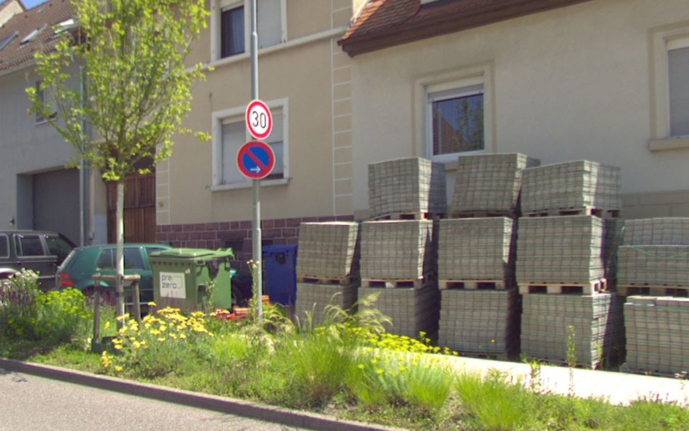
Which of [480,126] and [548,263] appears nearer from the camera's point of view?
[548,263]

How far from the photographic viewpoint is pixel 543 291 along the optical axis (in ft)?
29.1

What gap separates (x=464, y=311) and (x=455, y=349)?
0.48 meters

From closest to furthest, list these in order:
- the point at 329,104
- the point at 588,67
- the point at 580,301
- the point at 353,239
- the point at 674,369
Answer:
the point at 674,369 → the point at 580,301 → the point at 353,239 → the point at 588,67 → the point at 329,104

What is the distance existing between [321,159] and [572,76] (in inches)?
185

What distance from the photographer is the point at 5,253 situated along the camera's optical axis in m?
13.4

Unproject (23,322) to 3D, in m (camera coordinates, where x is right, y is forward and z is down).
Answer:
(-4.27, 8.21, 1.39)

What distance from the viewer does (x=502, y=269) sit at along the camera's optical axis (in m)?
8.57

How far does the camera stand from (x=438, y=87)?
12.5 m

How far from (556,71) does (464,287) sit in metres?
4.05

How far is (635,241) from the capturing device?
941 centimetres

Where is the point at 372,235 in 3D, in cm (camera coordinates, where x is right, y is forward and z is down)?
(41, 1060, 31)

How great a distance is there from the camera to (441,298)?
1026 centimetres

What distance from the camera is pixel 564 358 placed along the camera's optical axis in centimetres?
814

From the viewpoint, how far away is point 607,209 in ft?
30.0

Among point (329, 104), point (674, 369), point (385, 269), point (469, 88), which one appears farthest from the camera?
point (329, 104)

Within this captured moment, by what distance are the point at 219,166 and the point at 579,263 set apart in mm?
9022

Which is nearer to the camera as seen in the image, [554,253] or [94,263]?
[554,253]

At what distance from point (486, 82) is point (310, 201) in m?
3.98

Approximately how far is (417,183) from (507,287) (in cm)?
183

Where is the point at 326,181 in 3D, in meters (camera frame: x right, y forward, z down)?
(-0.40, 13.44, -0.67)

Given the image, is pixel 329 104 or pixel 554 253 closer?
pixel 554 253

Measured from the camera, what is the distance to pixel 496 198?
30.7 feet
